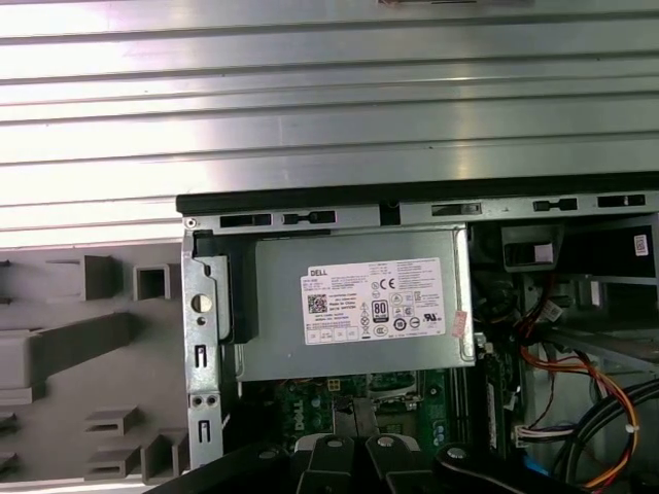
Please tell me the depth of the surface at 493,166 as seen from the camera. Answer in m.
0.390 m
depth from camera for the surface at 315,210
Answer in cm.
21.4 cm
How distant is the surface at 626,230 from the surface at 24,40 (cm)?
52.9 cm
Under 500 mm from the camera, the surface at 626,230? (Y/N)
Y
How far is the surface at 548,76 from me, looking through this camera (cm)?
39.4 cm
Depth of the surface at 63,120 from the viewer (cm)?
38.3 cm
